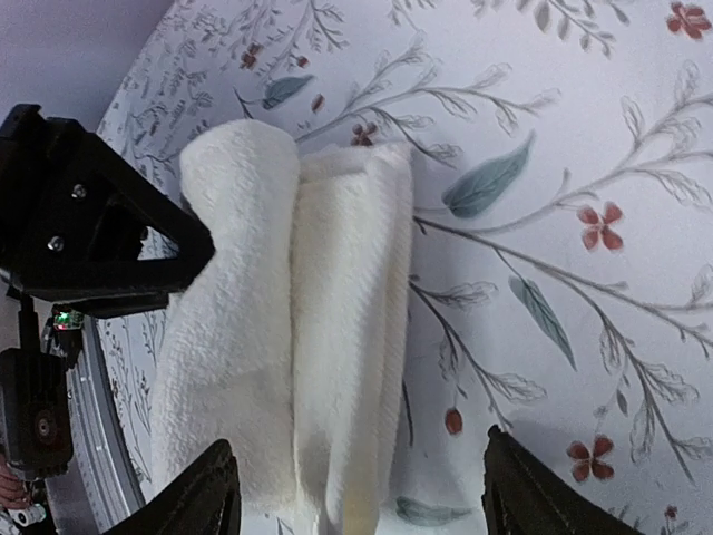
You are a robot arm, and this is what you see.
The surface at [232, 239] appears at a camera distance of 10.6 centimetres.
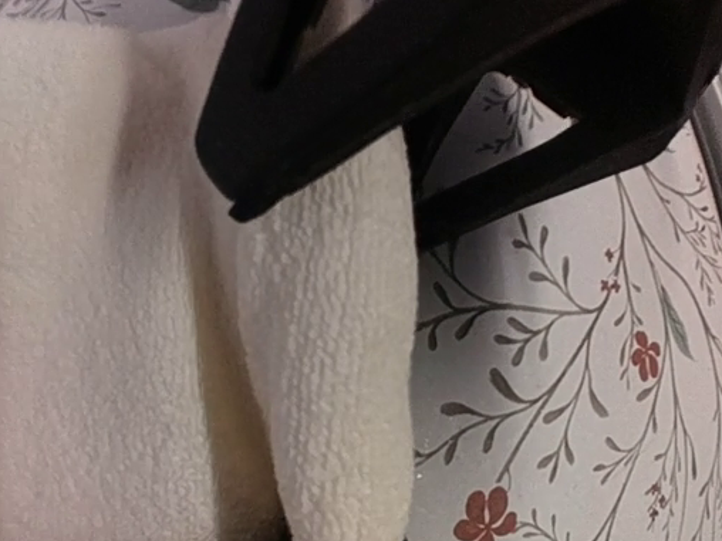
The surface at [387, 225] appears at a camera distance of 8.2 centimetres.
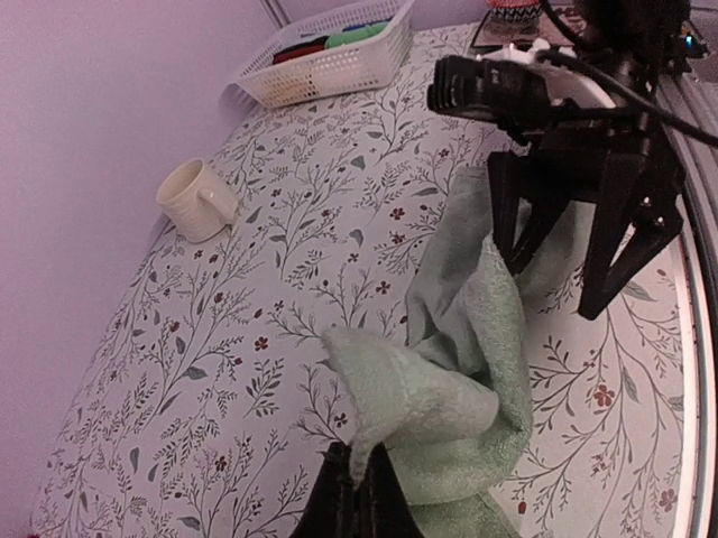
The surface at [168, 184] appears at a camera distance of 51.4 centimetres.
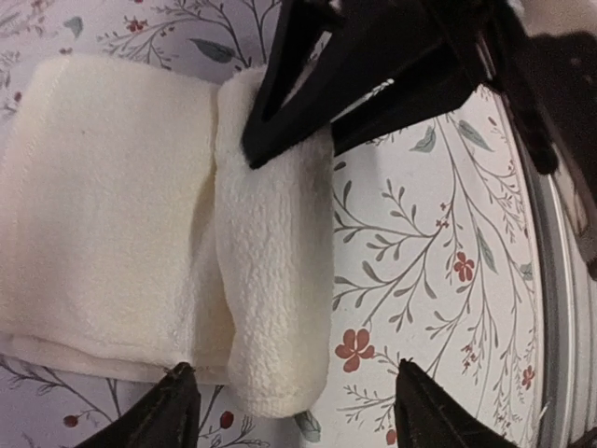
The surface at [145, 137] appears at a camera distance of 12.9 centimetres.
